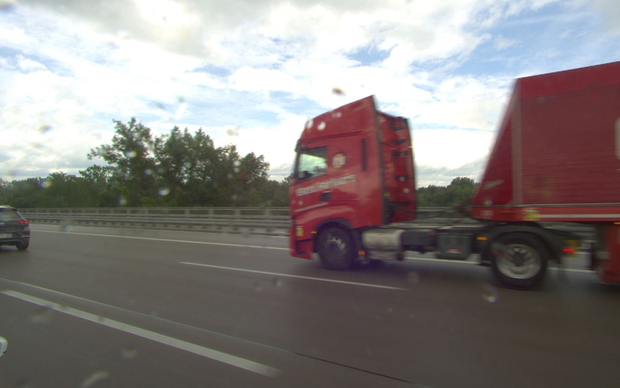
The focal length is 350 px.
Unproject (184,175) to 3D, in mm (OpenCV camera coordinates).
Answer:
(-19636, -2782, 55627)

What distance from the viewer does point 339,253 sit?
8.58 metres

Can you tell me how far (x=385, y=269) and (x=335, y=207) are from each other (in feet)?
6.19

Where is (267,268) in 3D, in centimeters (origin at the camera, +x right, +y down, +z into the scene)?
(-102, 174, 850)

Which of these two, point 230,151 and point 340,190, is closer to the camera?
point 340,190

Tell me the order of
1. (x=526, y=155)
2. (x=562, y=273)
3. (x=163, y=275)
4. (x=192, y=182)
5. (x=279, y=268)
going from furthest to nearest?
(x=192, y=182) → (x=279, y=268) → (x=163, y=275) → (x=526, y=155) → (x=562, y=273)

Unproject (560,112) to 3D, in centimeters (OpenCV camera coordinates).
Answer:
(426, -133, 591)

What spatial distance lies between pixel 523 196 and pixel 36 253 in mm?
13736

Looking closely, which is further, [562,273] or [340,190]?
[340,190]

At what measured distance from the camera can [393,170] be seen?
7472 millimetres

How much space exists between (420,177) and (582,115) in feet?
13.5

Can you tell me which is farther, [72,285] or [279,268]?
[279,268]

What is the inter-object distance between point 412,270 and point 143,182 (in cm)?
4587

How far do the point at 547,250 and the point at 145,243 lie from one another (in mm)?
13528

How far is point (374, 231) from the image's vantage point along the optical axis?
28.0 ft

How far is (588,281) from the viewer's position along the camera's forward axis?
6.87 meters

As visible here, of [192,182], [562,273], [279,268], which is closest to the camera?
[562,273]

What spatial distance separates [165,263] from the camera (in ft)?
29.9

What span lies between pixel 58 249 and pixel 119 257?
3688 millimetres

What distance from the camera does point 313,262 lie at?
9229 millimetres

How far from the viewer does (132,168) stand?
46.4 metres

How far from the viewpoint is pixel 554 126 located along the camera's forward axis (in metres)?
5.93

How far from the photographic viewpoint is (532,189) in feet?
21.0
